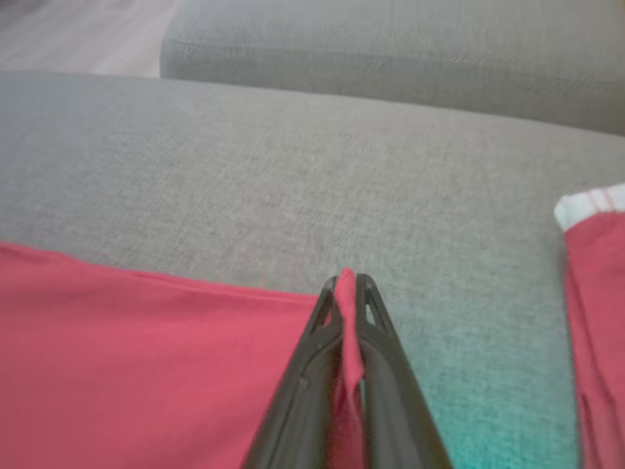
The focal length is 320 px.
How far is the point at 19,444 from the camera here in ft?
0.318

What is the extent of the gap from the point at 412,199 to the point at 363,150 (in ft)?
0.146

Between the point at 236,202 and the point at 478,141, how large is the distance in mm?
133

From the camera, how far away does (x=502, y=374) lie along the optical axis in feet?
0.305

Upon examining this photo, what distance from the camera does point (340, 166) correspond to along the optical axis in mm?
164

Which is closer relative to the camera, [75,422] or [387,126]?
[75,422]

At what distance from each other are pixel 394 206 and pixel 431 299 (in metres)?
0.048

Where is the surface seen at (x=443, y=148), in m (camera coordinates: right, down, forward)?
(0.070, -0.046, 0.170)

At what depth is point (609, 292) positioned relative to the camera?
90 mm

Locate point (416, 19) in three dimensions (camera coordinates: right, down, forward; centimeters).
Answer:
(10.0, -20.6, 31.3)

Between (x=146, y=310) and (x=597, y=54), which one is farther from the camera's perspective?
(x=597, y=54)

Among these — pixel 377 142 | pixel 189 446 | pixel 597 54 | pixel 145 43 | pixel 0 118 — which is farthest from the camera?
pixel 145 43

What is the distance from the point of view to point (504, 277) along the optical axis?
11.4 centimetres

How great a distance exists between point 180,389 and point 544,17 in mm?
424

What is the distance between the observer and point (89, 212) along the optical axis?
15.8 cm

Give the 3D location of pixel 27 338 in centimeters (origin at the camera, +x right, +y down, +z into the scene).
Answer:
(-10.2, 3.7, 11.9)

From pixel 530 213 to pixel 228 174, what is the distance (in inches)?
5.57

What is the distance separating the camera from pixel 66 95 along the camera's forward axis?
247 millimetres

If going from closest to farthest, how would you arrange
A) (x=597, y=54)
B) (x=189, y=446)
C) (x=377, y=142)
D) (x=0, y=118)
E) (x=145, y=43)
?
(x=189, y=446), (x=377, y=142), (x=0, y=118), (x=597, y=54), (x=145, y=43)

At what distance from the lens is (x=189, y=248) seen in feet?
0.452

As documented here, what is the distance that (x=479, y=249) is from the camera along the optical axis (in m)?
0.122

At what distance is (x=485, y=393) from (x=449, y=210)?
76 mm

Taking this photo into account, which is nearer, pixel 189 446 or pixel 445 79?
pixel 189 446
